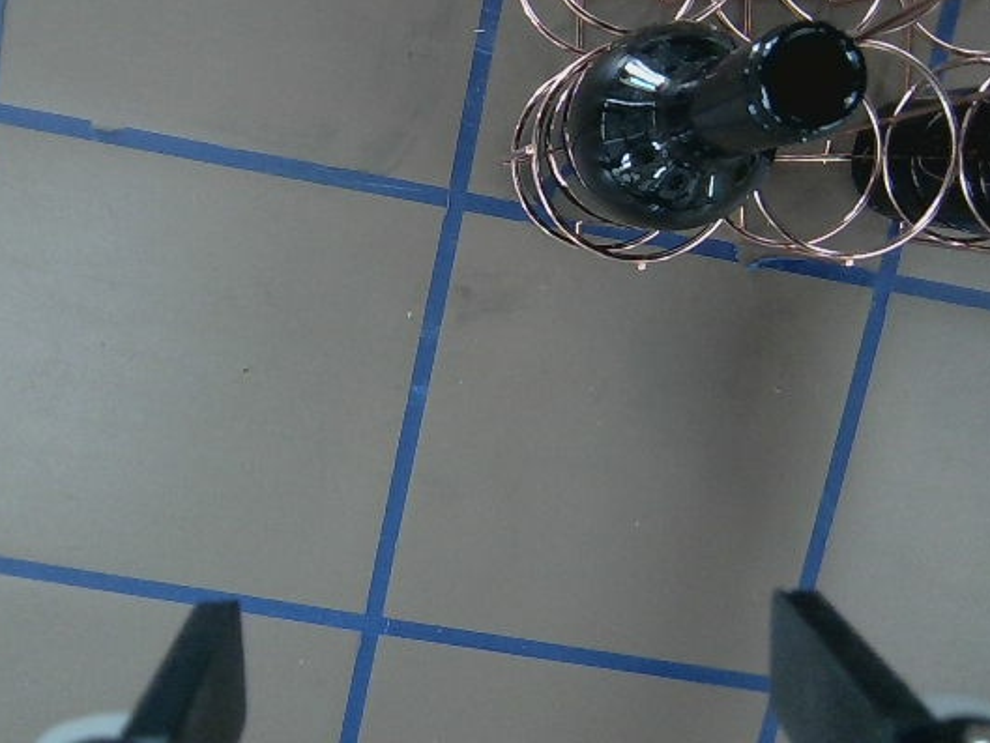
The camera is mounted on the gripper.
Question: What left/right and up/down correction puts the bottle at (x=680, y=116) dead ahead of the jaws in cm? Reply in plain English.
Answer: Move the gripper 6.1 cm to the right and 10.2 cm up.

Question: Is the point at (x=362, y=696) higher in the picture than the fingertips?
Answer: No.

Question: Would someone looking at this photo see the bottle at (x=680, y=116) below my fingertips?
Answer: No.

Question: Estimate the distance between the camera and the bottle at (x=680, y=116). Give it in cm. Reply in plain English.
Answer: Depth: 26.1 cm.

